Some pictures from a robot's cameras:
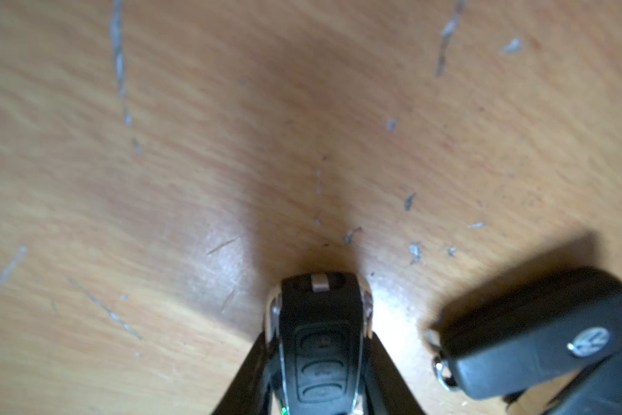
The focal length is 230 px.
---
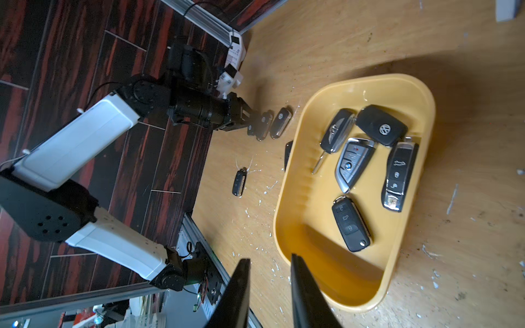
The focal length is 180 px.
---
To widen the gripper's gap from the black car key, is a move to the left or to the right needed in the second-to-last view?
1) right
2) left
2
